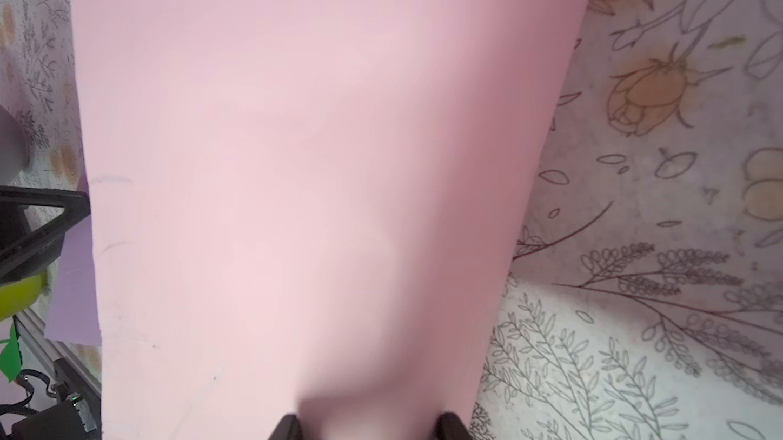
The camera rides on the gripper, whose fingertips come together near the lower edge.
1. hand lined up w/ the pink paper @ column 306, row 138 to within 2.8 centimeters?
No.
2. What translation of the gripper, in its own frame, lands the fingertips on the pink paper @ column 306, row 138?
Left by 1.3 centimeters, up by 6.8 centimeters and forward by 1.7 centimeters.
